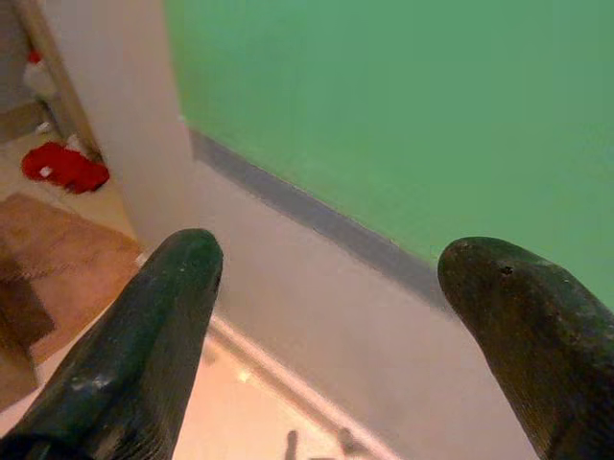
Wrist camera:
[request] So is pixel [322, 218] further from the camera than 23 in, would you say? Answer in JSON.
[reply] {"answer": false}
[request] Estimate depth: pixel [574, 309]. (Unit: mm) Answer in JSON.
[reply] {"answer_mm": 64}
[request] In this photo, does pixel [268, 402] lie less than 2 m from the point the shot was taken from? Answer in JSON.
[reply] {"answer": true}
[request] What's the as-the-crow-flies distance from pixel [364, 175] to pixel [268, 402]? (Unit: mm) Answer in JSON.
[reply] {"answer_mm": 663}
